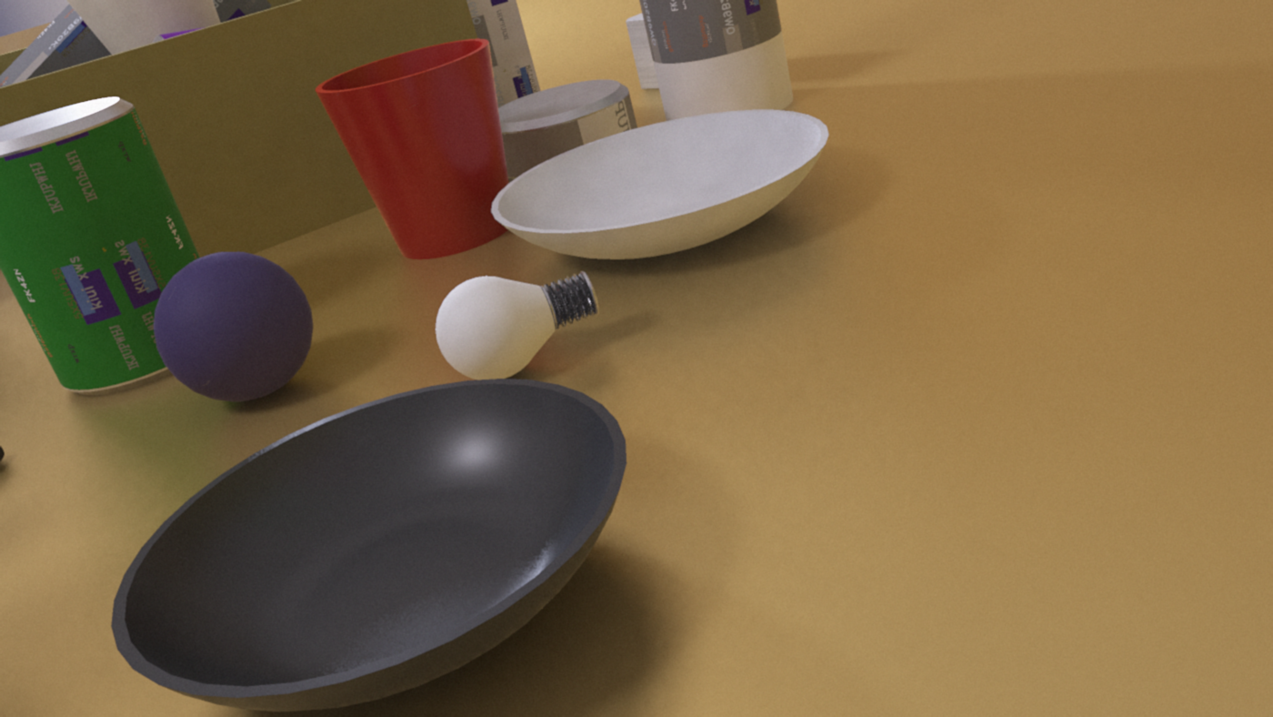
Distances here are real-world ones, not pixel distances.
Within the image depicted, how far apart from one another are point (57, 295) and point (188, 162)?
0.533 ft

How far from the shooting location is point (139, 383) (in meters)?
0.46

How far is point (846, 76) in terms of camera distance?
2.152 ft

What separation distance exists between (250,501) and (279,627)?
0.04 m

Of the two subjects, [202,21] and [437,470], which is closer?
[437,470]

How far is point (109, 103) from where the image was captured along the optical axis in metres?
0.45

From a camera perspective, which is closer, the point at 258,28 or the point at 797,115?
the point at 797,115

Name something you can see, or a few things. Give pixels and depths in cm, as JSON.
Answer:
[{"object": "ball", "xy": [233, 326], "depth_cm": 38.7}, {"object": "bowl", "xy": [662, 184], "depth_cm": 52.7}]

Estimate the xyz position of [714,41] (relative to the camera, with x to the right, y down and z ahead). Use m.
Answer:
(0.042, -0.173, 0.593)

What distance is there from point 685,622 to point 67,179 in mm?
321

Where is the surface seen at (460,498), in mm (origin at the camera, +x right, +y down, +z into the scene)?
(-50, 39, 307)

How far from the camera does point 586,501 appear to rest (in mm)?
273

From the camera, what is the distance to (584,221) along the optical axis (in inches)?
19.92

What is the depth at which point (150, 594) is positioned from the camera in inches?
10.35

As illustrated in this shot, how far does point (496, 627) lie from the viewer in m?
0.22

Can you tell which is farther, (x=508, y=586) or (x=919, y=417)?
(x=919, y=417)

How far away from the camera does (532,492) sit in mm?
295

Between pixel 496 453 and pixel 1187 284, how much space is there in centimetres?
21.3
